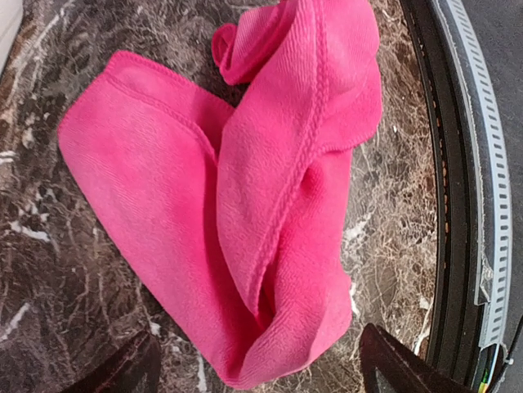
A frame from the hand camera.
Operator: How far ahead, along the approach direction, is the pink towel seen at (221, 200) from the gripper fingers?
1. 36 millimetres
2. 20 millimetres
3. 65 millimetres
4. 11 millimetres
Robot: 3
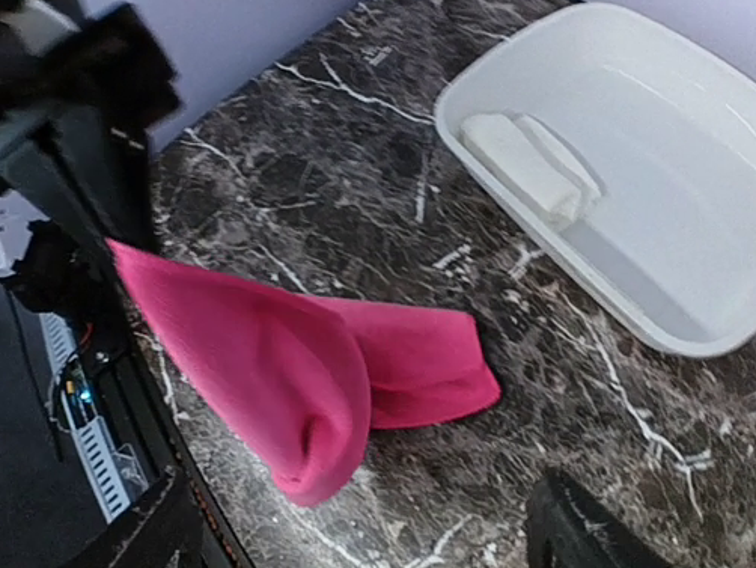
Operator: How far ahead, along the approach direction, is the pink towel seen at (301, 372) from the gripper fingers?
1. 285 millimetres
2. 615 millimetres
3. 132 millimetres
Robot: 3
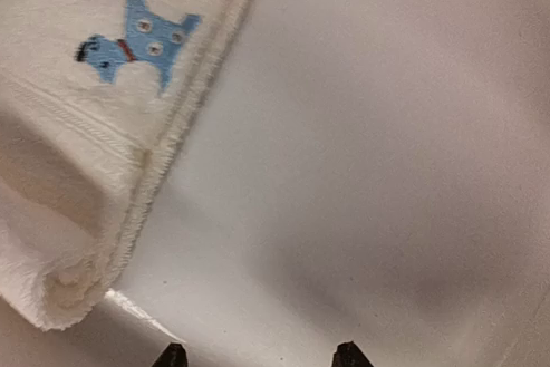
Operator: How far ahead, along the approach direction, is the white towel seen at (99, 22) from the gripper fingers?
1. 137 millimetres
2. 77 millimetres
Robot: 2
